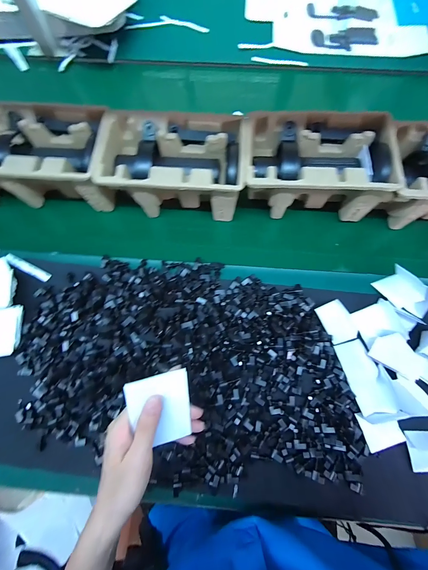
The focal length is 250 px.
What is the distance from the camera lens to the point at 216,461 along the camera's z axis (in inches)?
12.91

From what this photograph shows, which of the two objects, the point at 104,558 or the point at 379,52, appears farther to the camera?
the point at 379,52

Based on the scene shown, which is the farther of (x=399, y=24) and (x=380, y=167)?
(x=399, y=24)

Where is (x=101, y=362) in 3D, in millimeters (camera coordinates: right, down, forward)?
(-151, 104, 337)

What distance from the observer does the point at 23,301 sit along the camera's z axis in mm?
405

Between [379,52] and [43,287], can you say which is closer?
[43,287]

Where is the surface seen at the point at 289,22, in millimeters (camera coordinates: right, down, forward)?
(183, -640, 612)

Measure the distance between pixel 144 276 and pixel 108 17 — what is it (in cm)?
63.2

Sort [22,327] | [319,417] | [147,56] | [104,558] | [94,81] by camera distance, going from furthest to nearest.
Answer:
[94,81]
[147,56]
[22,327]
[319,417]
[104,558]

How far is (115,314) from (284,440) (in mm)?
296

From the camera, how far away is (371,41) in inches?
23.14

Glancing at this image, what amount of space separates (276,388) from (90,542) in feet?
0.852

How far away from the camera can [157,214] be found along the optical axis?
1.519 ft

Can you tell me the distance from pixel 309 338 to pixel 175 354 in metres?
0.203

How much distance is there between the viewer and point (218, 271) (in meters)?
0.428

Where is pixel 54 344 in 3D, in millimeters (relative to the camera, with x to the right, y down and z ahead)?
(-236, 88, 373)

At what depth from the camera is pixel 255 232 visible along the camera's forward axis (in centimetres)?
53.8

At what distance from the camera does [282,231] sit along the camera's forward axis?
0.524 metres

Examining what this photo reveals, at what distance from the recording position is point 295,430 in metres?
0.352

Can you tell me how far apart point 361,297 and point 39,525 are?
1.035 meters

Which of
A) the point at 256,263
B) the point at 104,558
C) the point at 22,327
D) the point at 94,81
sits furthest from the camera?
the point at 94,81

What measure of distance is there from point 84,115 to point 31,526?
104.3cm

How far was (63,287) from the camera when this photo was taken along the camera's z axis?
42.1 centimetres
